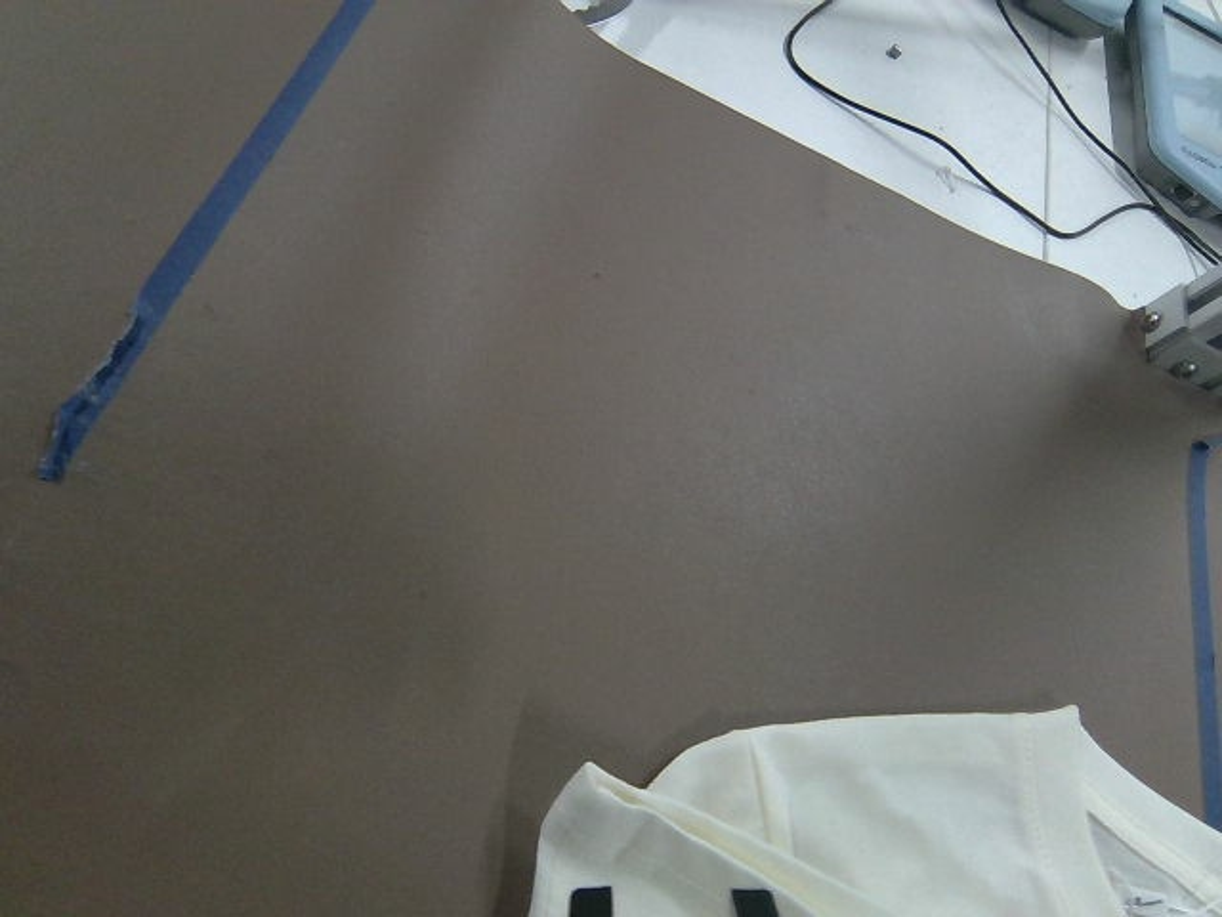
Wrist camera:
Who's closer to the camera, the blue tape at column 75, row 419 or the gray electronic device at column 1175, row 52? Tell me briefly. the blue tape
